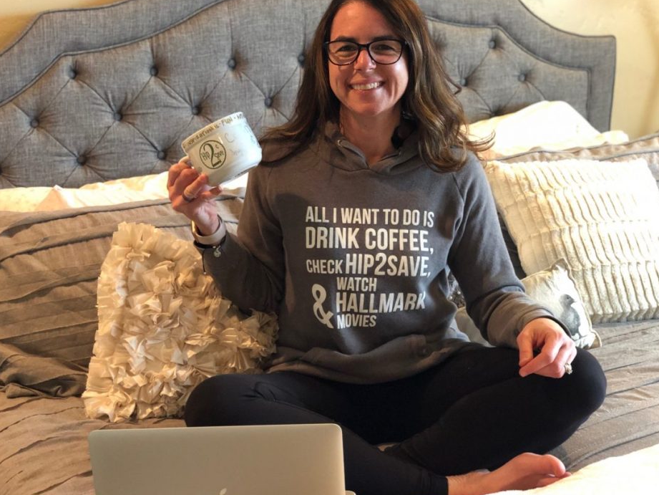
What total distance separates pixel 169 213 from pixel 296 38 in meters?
0.66

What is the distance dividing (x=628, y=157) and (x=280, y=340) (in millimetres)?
1074

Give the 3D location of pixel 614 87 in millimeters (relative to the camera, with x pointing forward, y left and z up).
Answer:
(2735, -951, 532)

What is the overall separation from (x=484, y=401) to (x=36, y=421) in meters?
0.75

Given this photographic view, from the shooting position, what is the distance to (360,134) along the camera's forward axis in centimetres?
149

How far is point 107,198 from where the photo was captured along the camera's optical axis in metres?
1.81

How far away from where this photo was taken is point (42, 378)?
151 cm

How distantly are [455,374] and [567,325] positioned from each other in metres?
0.36

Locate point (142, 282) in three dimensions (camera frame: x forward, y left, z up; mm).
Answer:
(1449, 328, -61)

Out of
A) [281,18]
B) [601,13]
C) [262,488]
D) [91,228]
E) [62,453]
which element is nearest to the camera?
[262,488]

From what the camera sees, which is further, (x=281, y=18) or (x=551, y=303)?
(x=281, y=18)

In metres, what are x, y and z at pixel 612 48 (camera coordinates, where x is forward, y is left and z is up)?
(2.54, -0.88, 0.62)

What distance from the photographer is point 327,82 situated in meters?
1.49

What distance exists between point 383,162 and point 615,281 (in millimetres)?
656

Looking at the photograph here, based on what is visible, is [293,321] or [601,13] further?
[601,13]

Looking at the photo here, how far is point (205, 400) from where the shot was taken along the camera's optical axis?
1298 millimetres

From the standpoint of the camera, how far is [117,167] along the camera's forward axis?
1981 mm

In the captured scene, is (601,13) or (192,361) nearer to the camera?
(192,361)

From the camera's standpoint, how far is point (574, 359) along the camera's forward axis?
1304mm

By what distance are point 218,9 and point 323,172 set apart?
0.75 metres

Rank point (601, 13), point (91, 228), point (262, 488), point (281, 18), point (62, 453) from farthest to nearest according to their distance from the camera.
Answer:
point (601, 13) > point (281, 18) > point (91, 228) > point (62, 453) > point (262, 488)

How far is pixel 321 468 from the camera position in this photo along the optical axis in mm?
977

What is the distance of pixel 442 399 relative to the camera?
141 cm
